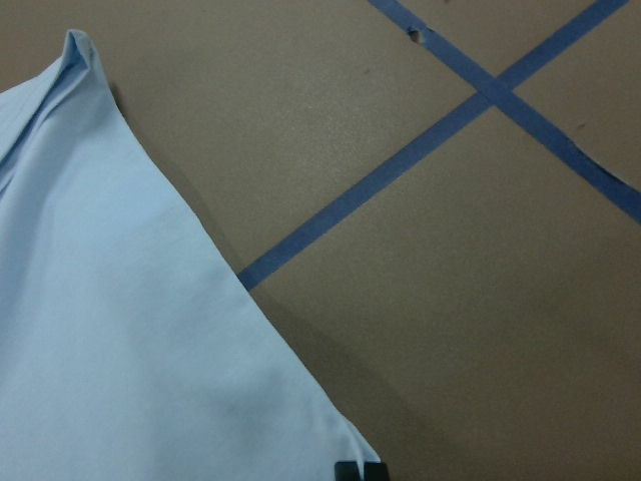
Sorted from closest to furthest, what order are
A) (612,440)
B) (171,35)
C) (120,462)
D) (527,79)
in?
(612,440)
(120,462)
(527,79)
(171,35)

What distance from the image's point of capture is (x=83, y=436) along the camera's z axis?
192mm

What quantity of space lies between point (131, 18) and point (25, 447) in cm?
24.9

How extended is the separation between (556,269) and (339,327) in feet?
0.282

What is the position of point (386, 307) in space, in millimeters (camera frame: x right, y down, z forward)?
(26, 27, 185)

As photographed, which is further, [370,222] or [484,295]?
[370,222]

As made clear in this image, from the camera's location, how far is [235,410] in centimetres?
18.0

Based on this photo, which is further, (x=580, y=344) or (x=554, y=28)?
(x=554, y=28)

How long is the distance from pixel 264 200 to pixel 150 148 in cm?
7.8

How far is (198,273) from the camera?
0.207m

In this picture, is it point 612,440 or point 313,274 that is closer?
point 612,440

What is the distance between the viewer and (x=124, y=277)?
21.4cm

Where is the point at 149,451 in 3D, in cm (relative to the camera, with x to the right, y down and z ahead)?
(-6.8, 8.4, 18.3)

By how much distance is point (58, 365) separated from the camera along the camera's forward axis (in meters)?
0.208

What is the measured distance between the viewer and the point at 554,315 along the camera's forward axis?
0.169 m

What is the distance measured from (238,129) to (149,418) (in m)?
0.141

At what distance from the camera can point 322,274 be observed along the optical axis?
0.648 feet

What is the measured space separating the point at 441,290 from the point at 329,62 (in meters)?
0.133

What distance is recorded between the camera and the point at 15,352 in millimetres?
217

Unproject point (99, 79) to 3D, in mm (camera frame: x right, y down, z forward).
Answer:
(-130, -93, 270)

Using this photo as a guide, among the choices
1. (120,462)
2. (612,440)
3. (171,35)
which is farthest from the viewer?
(171,35)

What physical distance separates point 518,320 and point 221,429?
0.120 metres

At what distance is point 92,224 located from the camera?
0.760ft
